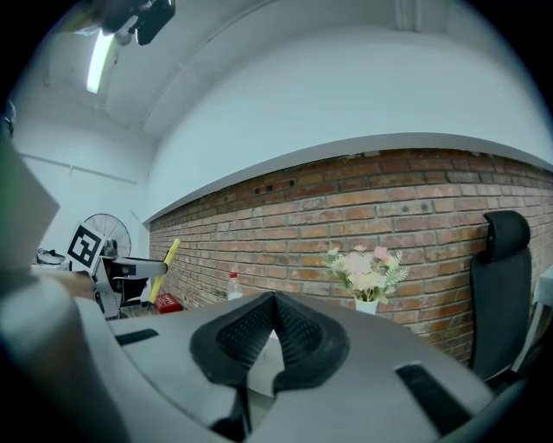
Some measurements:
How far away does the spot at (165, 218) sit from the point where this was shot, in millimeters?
Maybe 1264 mm.
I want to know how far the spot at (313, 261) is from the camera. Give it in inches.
About 19.3 in from the camera.
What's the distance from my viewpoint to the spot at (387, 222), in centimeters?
38.2 cm from the camera.
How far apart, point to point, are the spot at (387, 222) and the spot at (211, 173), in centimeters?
That's roughly 84.0 cm.
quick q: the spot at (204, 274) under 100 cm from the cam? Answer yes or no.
Yes.
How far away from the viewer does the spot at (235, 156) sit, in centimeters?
I'd say 56.6 cm.
